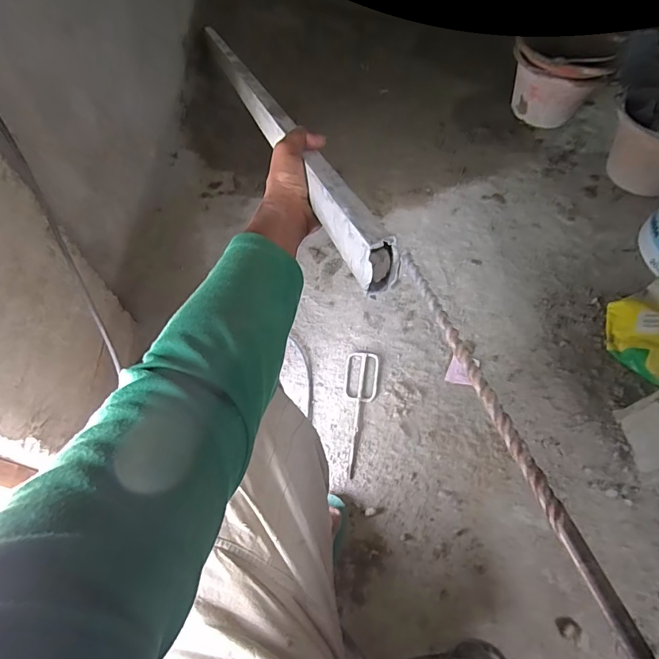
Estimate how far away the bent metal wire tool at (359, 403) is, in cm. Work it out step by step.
Opposite edges: (363, 351), (351, 479)
True span across the line of sight: about 23.8 cm
Span in the image = sqrt((363 - 351)^2 + (479 - 351)^2) = 129 px
Focal length: about 430 px
Distance = focal length * true span / span in the image = 430 * 23.8 / 129 = 79.3 cm
